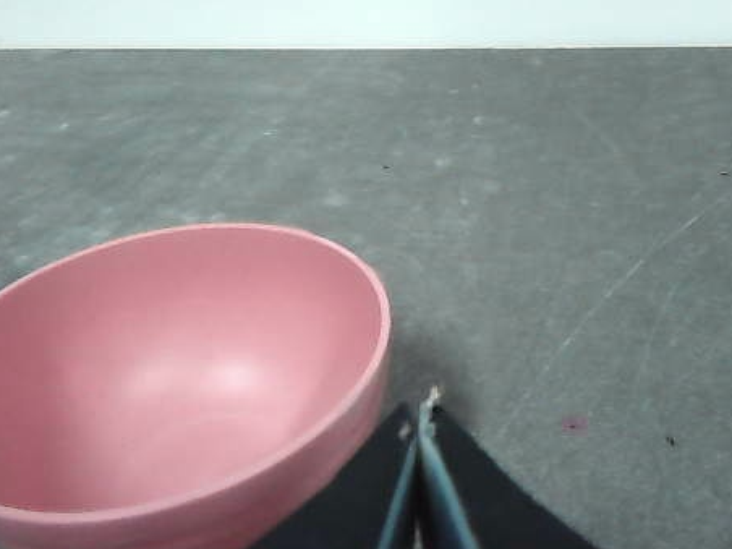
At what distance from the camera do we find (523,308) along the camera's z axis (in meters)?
0.358

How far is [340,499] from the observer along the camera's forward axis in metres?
0.093

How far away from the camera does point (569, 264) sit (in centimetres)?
38.6

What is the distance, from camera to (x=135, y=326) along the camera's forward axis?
0.309 m

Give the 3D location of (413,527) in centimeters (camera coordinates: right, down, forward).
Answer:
(0.8, 4.0, 11.5)

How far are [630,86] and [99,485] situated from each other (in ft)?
1.703

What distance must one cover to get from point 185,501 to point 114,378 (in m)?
0.134

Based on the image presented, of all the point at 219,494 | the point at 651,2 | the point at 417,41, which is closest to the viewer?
the point at 219,494

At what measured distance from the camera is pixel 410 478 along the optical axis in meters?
0.109

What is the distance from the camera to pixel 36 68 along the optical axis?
0.784 m

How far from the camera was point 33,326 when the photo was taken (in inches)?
11.23

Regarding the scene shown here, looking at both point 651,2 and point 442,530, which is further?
point 651,2

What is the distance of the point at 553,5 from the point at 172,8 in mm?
398

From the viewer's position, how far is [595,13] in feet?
2.295

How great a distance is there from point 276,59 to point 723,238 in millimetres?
502

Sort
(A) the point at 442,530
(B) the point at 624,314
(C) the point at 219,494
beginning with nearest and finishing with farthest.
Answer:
(A) the point at 442,530, (C) the point at 219,494, (B) the point at 624,314

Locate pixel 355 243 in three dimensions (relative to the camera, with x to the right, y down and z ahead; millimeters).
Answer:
(-6, -18, 429)

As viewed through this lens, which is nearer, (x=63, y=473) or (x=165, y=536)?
(x=165, y=536)

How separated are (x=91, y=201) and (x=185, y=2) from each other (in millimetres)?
371

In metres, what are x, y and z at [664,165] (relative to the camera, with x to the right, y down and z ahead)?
(0.199, -0.073, 0.476)

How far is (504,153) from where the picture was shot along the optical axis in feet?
1.696

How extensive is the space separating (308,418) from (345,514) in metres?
0.207

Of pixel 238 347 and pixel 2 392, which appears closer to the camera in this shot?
pixel 2 392
